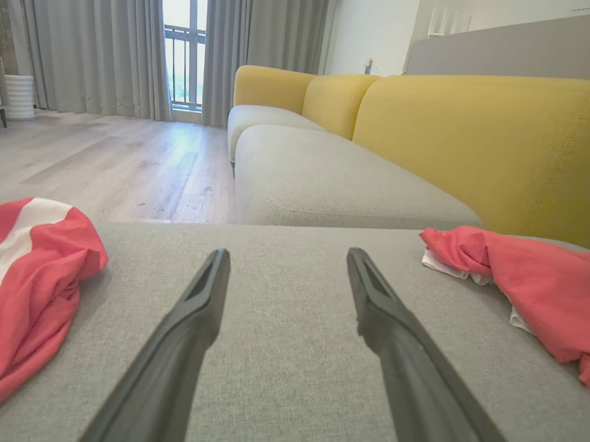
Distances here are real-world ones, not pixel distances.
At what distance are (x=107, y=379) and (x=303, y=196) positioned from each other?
1.691 ft

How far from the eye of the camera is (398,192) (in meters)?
0.740

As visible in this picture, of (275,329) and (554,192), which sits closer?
(275,329)

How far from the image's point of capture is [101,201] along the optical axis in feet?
4.162

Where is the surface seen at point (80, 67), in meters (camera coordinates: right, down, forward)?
(-2.198, -1.582, 3.000)

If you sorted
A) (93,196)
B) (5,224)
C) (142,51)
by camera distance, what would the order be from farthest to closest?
(142,51)
(93,196)
(5,224)

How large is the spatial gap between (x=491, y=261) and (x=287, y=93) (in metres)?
2.623

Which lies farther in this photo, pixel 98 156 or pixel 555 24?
pixel 98 156

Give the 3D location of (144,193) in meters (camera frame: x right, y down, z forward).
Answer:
(-0.718, -0.134, 1.416)

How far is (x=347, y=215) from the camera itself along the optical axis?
64.0cm

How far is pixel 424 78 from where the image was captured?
1.206 meters

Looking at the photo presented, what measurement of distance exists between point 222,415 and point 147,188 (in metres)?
1.508

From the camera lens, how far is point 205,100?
11.048ft

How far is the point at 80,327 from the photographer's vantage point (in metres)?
0.207

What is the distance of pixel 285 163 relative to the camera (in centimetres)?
83.7

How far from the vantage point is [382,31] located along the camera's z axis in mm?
2057

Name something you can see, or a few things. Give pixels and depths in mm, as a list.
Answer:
- yellow sofa (495,135): 789 mm

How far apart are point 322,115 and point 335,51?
3.961 feet
